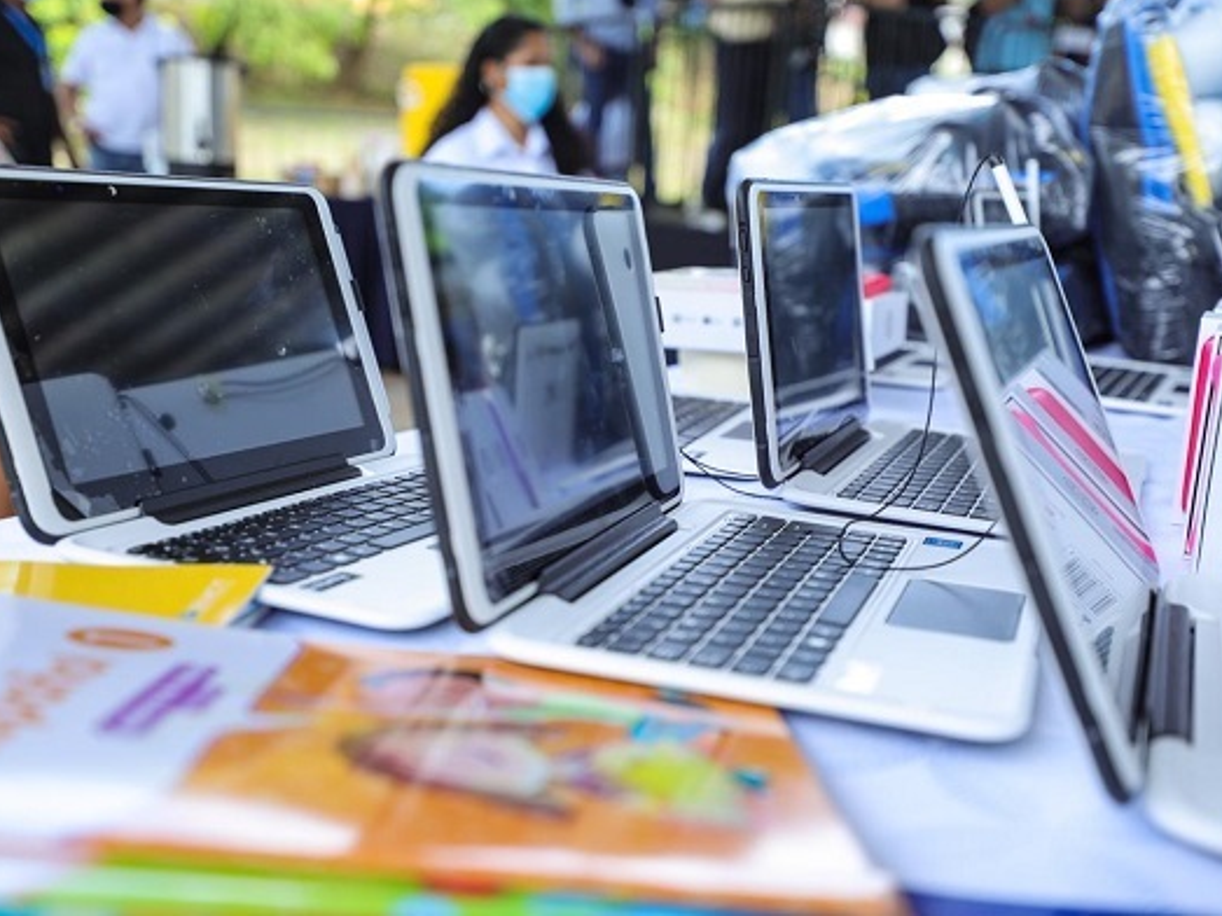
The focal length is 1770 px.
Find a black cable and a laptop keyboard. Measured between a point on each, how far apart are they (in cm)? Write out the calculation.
Black cable: pixel (924, 440), depth ≈ 101.7 cm
Laptop keyboard: pixel (753, 599), depth ≈ 71.4 cm
Gap in the image plane ≈ 13.9 cm
Depth gap = 101.7 - 71.4 = 30.3 cm
Straight-line distance = √(gap in the image plane² + depth gap²) = √(13.9² + 30.3²) = 33.3 cm
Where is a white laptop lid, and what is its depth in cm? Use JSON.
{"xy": [1047, 494], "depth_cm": 65.0}
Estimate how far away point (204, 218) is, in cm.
85.6
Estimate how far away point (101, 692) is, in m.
0.584
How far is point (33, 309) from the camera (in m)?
0.773
